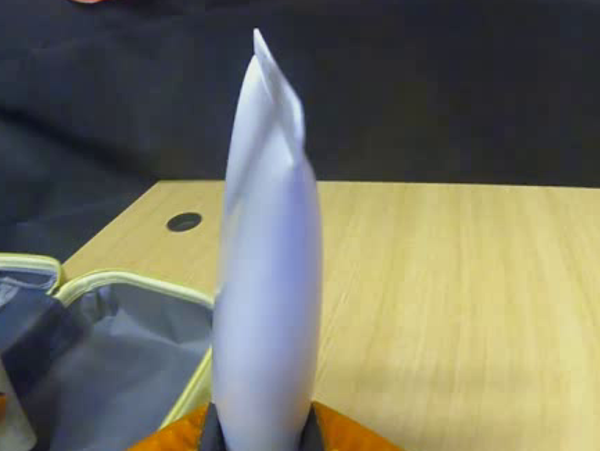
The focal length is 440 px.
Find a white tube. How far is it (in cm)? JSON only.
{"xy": [266, 287], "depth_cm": 10.2}
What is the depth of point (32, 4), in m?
0.546
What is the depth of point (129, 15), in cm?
52.6
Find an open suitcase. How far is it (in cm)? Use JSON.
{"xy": [112, 369], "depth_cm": 38.8}
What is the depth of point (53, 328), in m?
0.386
